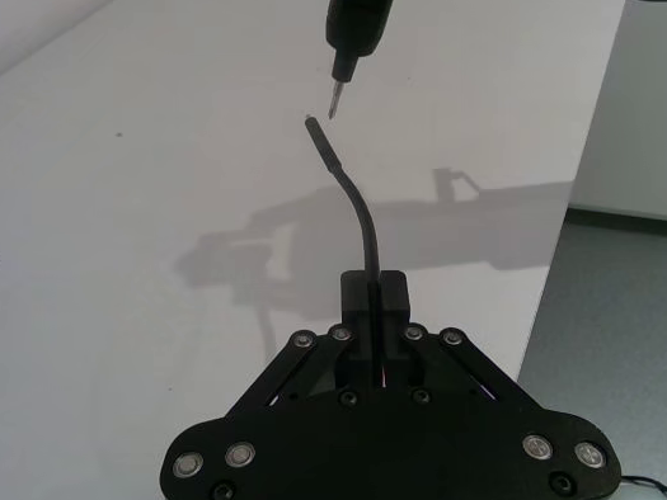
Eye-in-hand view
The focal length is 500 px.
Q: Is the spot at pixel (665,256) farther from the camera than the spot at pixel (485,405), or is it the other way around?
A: The spot at pixel (665,256)
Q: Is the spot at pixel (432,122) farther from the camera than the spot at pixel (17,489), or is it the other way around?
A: The spot at pixel (432,122)
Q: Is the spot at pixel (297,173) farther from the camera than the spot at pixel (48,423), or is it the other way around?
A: The spot at pixel (297,173)
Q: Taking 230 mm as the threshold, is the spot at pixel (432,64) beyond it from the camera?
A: Yes
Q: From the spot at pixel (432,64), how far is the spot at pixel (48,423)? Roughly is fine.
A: 368 mm
